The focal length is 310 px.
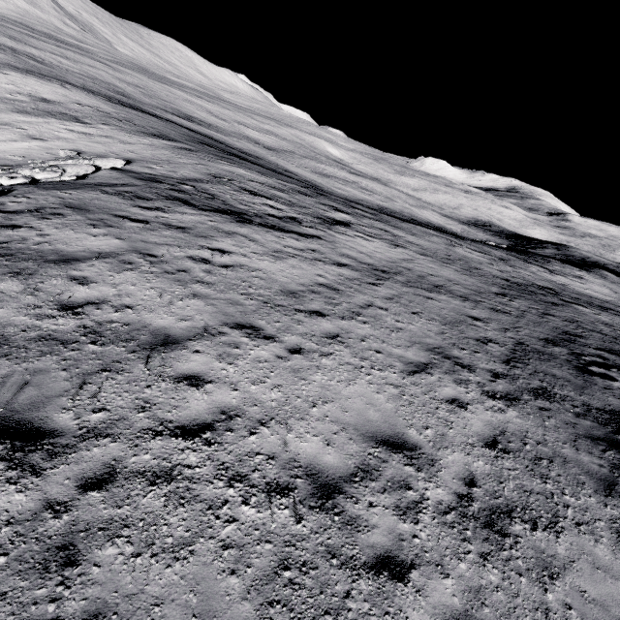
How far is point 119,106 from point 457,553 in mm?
46633

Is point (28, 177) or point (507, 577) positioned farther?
point (28, 177)

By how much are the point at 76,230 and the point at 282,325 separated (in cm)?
713

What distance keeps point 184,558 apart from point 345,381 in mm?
4074

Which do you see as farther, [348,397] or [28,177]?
[28,177]

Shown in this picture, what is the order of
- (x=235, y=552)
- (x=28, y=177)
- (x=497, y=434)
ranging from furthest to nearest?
(x=28, y=177) → (x=497, y=434) → (x=235, y=552)

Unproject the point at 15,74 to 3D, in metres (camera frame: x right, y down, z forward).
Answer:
(-29.62, -23.77, 31.23)

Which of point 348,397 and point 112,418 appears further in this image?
point 348,397

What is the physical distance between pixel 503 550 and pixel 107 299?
28.5 feet

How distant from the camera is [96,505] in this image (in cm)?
374

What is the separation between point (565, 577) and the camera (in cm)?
452

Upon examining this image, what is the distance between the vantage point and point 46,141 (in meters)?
19.2

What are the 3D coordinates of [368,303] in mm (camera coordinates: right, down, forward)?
(1956, -210, 10344)

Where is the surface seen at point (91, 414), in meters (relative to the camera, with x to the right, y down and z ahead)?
(-3.25, 1.55, 4.62)

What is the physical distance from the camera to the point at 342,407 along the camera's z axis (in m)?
6.08

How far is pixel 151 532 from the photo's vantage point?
12.1 feet

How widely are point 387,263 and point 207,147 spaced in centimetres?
2521

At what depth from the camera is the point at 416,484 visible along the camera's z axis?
5148 millimetres

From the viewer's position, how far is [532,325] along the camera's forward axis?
13359mm

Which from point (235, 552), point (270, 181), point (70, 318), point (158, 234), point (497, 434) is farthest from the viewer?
point (270, 181)

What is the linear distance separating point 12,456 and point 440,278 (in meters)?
15.8

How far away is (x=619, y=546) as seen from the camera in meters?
5.10

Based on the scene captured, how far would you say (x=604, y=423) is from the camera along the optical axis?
795 centimetres
